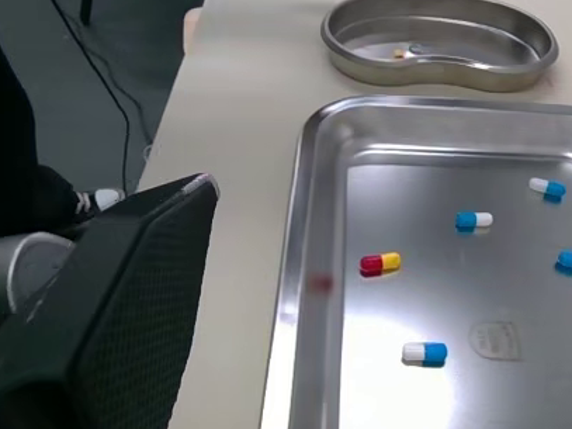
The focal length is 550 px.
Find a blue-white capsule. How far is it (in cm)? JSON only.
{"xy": [425, 353], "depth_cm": 23.6}
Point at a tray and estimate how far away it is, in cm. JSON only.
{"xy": [384, 37], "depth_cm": 43.8}
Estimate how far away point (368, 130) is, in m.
0.338
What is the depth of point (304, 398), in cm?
21.4
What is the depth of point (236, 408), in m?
0.219
